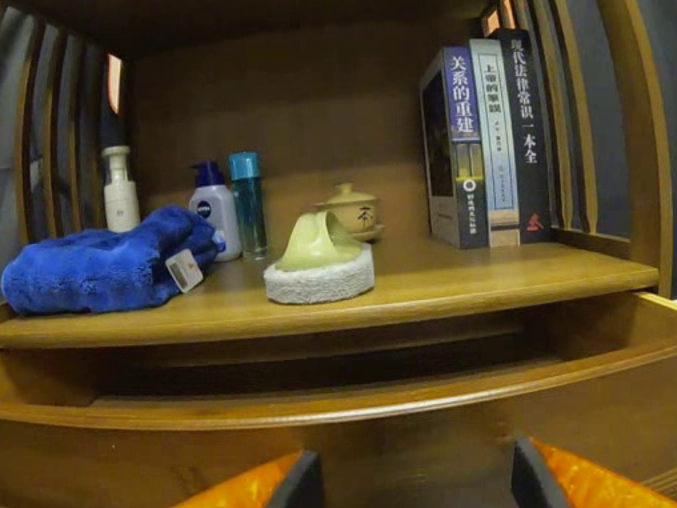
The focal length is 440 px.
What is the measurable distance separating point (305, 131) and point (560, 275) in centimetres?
44.2

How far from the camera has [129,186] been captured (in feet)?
1.731

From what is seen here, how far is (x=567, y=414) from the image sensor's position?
0.418ft

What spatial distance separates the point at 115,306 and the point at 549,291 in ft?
1.044

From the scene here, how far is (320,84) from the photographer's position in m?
0.592

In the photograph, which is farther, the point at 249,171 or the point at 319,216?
the point at 249,171

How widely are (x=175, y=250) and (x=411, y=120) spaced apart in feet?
1.286

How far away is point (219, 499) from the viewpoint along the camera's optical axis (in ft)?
0.345

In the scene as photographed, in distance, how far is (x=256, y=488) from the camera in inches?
4.45

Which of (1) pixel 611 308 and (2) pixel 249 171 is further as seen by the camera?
(2) pixel 249 171

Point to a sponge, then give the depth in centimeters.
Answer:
(320, 260), 29.0 centimeters

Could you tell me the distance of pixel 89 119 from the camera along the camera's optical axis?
18.78 inches

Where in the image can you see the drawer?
(369, 438)

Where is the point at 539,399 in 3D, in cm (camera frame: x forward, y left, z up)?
(12.7, -6.6, -5.6)

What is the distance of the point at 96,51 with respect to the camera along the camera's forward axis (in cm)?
48.3

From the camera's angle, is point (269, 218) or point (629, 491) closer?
point (629, 491)

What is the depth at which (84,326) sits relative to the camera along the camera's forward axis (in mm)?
288

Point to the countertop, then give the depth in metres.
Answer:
(463, 284), 0.285 metres

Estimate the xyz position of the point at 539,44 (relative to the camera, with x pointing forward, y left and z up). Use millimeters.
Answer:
(385, -204, 267)

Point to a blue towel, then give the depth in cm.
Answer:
(103,267), 30.5 cm

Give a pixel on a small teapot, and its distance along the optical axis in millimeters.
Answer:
[353, 211], 526 millimeters

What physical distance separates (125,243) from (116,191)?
241 millimetres
